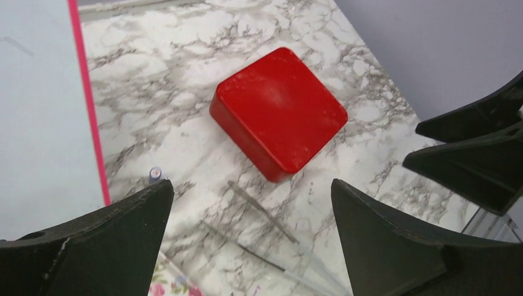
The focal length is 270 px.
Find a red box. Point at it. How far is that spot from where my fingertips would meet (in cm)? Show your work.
Where the fingertips would meet: pixel (250, 185), depth ≈ 14.9 cm
Red box: pixel (277, 111), depth ≈ 43.4 cm
Ahead = object depth - fingertip depth = 43.4 - 14.9 = 28.5 cm
Right of the fingertips ≈ 2.9 cm
Down from the fingertips ≈ -8.4 cm
Total distance = sqrt(ahead^2 + right^2 + down^2) = sqrt(28.5^2 + 2.9^2 + (-8.4)^2) = 29.9 cm
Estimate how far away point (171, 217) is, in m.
0.386
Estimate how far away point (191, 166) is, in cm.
42.1
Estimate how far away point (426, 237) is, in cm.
7.0
